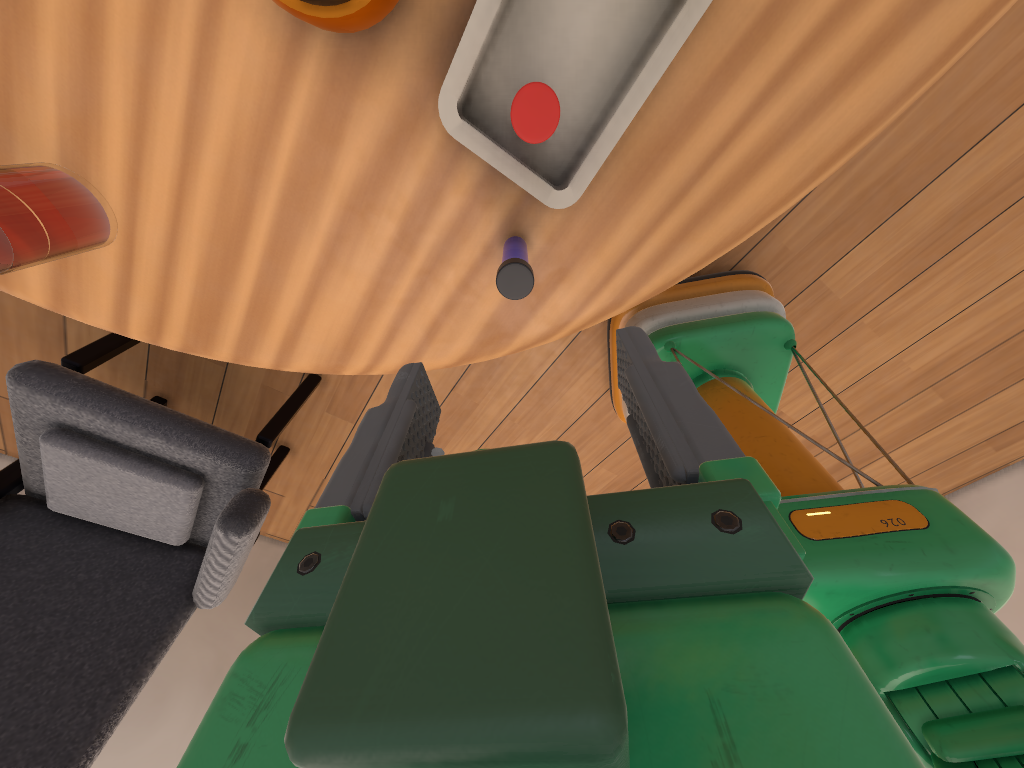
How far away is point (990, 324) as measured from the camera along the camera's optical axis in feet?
3.87

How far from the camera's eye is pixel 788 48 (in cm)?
25.5

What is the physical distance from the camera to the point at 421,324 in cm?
38.1

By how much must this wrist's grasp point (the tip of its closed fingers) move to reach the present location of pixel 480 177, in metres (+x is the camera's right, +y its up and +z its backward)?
(-0.031, 0.168, -0.144)

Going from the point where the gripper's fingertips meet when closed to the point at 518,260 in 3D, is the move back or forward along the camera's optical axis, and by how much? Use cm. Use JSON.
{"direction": "forward", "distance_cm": 10.0}

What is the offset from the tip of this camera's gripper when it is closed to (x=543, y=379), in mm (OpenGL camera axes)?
(111, 12, -1162)

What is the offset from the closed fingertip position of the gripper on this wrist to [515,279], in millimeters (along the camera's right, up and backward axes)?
(-2, 70, -102)

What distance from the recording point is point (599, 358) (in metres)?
1.27

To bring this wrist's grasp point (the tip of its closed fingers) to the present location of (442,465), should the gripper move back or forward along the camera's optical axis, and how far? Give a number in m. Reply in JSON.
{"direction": "back", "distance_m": 0.102}

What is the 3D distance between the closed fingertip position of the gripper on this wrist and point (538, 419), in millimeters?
1284

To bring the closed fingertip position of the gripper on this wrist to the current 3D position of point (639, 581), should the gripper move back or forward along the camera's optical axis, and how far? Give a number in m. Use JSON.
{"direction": "back", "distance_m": 0.101}

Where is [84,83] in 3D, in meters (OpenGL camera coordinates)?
(-0.319, 0.224, -0.270)

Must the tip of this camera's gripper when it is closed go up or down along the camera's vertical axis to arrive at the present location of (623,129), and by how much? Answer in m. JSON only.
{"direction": "up", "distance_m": 0.175}

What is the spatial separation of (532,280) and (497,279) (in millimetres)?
25

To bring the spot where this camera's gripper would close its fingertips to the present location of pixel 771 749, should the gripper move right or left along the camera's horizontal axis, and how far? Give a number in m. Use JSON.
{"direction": "right", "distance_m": 0.024}

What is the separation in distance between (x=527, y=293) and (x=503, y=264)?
0.088ft

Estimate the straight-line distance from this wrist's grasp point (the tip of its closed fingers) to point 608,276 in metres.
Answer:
0.23

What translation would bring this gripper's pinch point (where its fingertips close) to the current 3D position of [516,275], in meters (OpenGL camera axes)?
(-0.001, 0.073, -0.101)

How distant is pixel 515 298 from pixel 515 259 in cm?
2.7

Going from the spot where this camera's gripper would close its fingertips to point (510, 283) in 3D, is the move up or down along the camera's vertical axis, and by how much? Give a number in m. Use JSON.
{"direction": "up", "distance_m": 0.068}
